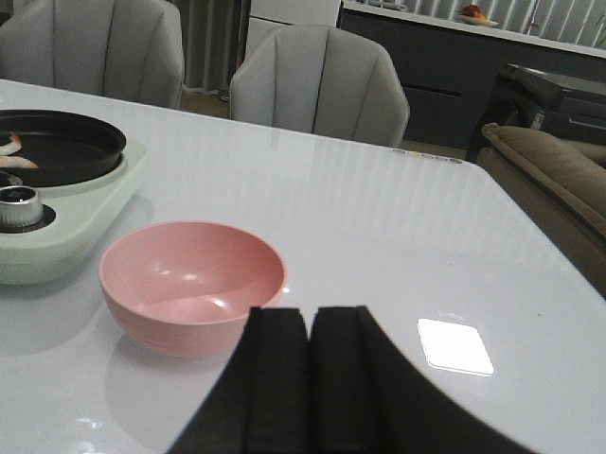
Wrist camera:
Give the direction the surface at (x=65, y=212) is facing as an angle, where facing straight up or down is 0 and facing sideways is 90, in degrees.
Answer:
2
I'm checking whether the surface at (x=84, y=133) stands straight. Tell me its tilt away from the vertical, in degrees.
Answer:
30
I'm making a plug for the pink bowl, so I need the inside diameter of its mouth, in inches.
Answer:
5.0
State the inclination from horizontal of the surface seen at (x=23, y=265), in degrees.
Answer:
83
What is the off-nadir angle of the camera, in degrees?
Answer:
62
